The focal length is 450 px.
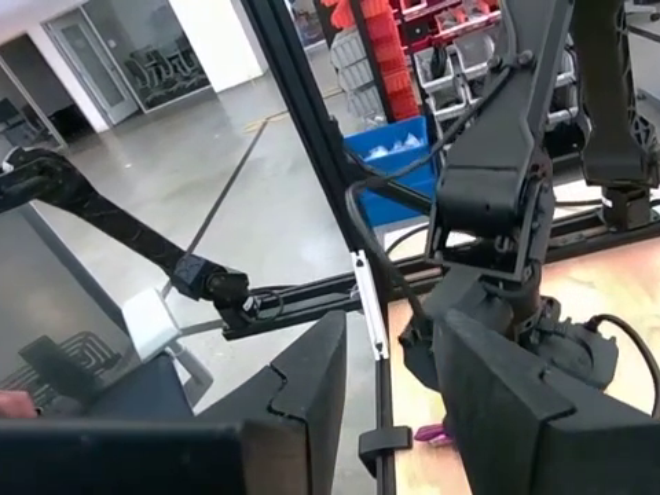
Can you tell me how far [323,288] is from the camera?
0.745 m

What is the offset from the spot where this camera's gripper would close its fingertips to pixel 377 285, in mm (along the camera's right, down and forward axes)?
(57, 37, 554)

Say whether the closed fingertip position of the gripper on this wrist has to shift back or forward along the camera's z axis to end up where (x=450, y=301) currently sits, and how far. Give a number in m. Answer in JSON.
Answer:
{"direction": "forward", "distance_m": 0.174}

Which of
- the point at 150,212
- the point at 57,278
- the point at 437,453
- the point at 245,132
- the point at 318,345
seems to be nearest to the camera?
the point at 318,345

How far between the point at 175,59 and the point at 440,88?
521.7 cm

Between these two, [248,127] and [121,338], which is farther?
[248,127]

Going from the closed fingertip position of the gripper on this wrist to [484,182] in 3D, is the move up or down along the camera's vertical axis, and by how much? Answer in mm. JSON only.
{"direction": "up", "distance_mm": 62}

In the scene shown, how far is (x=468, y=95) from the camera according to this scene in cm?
208.3

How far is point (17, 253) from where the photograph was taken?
106.7 cm

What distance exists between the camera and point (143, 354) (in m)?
0.937

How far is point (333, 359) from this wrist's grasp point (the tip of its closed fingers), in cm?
3.4

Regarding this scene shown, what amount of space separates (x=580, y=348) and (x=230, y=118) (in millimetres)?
5606

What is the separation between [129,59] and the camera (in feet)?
20.056

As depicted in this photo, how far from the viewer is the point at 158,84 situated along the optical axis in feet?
20.722

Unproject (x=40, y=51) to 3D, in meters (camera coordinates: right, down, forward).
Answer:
(-3.628, -2.460, 5.706)

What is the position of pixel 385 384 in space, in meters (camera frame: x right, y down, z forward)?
(0.071, 0.175, 0.565)

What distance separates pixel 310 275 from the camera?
2.357 metres

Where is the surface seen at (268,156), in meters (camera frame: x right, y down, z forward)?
(-0.565, -0.851, 4.187)

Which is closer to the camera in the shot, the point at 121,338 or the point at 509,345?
the point at 509,345

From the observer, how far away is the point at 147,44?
238.25 inches

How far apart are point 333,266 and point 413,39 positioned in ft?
3.868

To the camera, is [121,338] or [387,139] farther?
[387,139]

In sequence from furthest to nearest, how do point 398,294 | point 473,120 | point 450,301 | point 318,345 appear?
point 398,294, point 473,120, point 450,301, point 318,345

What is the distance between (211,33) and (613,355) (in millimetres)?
6536

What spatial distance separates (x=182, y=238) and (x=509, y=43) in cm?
325.8

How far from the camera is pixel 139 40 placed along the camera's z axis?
601.7cm

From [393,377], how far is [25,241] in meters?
0.955
